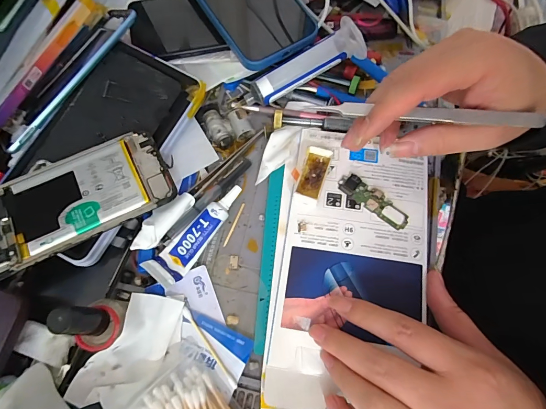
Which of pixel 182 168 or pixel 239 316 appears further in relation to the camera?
pixel 182 168

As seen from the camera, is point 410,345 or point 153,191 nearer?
point 410,345

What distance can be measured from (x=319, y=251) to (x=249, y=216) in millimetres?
70

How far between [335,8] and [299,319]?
0.339 metres

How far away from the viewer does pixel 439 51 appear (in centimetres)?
20.9

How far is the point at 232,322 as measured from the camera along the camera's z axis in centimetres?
25.1

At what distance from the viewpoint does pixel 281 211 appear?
27.8cm

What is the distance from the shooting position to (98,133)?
0.892ft

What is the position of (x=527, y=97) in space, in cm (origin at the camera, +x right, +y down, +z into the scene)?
(16.2, -6.8, 20.5)

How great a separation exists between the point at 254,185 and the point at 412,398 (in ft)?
0.651

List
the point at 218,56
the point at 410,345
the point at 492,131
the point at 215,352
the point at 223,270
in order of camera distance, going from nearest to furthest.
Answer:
the point at 410,345 < the point at 492,131 < the point at 215,352 < the point at 223,270 < the point at 218,56

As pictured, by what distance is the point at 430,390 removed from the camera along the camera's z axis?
0.177m

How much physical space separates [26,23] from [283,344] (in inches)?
12.67

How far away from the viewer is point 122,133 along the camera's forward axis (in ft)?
0.899

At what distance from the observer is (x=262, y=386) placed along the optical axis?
0.760 ft

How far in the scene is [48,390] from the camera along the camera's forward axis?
0.219m

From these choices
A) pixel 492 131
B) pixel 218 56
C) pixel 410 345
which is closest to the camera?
pixel 410 345

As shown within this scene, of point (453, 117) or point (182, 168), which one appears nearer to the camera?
point (453, 117)

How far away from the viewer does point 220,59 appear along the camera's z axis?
0.318 metres

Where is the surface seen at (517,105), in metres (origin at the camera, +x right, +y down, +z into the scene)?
(0.158, -0.063, 0.208)

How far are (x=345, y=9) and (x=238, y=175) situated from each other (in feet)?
0.781

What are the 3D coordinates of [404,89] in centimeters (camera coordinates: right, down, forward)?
(8.4, -7.4, 20.6)

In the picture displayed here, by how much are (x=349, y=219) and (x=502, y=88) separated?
0.134m
